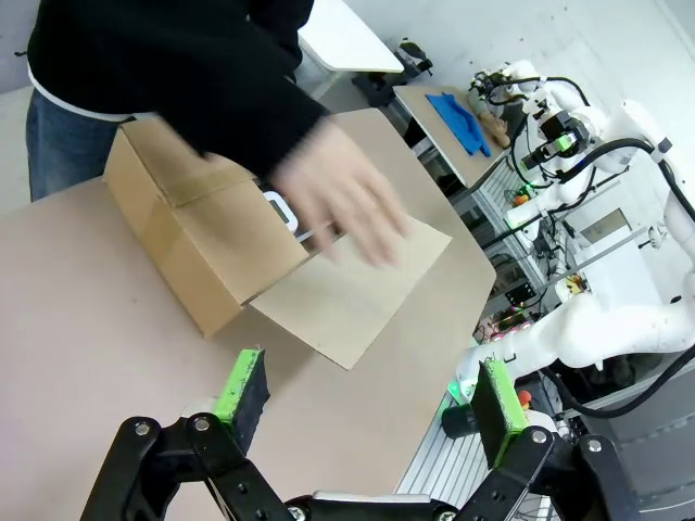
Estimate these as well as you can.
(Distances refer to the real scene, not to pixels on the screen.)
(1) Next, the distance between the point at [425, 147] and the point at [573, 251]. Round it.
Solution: 1.33 meters.
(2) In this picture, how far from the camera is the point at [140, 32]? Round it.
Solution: 0.25 meters.
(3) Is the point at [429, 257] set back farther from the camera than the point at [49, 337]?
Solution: Yes.
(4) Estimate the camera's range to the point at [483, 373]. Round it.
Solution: 0.13 meters.
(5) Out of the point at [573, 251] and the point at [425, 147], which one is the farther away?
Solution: The point at [573, 251].
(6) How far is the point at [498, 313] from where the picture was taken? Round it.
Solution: 2.24 meters.
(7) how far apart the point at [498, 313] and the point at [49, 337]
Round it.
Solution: 2.28 meters.
